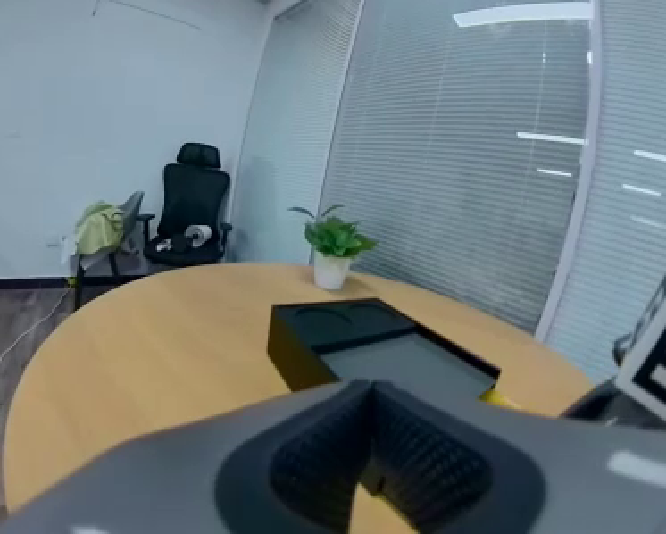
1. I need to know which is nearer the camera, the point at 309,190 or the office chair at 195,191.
Comparing the point at 309,190 and the office chair at 195,191, the smaller distance from the camera belongs to the point at 309,190.
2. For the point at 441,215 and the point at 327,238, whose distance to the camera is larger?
From the camera's viewpoint, the farther of the point at 441,215 and the point at 327,238 is the point at 441,215.
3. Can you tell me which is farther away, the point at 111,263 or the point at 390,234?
Comparing the point at 111,263 with the point at 390,234, the object at greater depth is the point at 111,263.
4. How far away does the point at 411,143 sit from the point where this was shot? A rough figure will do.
From the lens, the point at 411,143 is about 96cm away.
